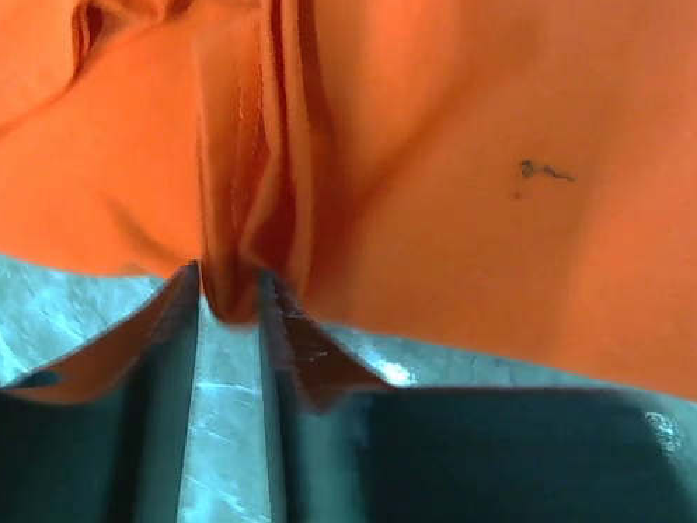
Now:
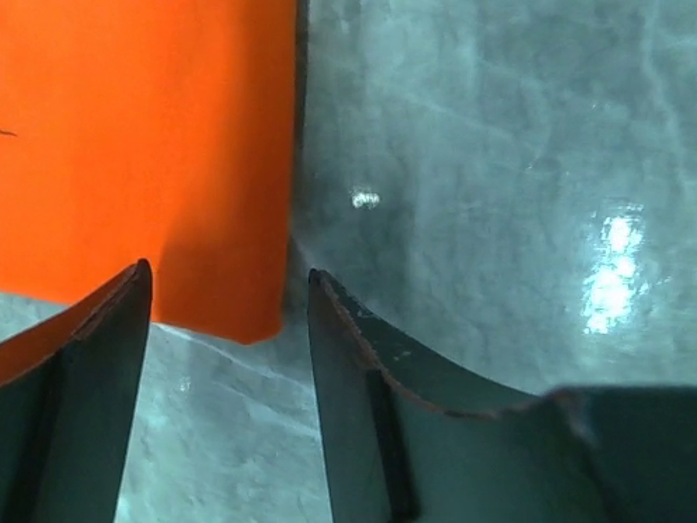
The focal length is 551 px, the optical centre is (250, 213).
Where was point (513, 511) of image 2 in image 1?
on the gripper
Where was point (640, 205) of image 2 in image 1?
out of view
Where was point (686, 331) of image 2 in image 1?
out of view
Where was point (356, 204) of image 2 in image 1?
out of view
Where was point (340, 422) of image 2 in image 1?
on the gripper
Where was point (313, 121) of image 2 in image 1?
out of view
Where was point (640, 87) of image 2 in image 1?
out of view
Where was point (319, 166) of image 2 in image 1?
out of view
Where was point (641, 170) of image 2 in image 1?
out of view
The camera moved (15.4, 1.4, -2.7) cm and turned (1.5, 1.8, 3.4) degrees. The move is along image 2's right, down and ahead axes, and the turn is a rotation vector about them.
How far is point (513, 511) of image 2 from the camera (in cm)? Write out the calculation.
Match in image 1: it moves with the camera, so can't triangulate
Estimated depth ≈ 4.0 cm
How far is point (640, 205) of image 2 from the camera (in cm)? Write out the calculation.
Match in image 1: out of view, so can't triangulate
Estimated depth ≈ 13.5 cm
